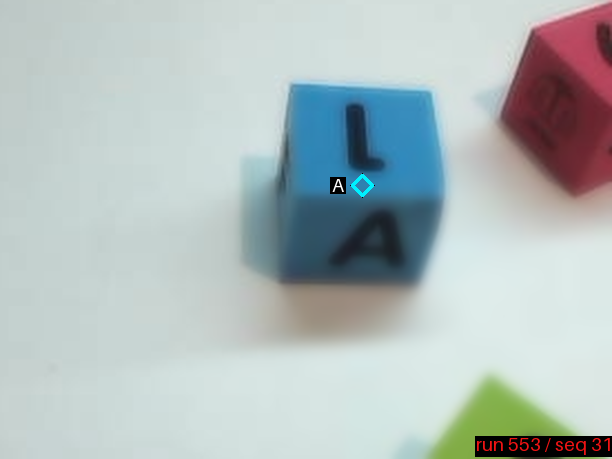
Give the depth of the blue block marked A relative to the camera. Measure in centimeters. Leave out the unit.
32.2
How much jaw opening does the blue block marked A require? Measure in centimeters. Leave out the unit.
5.4
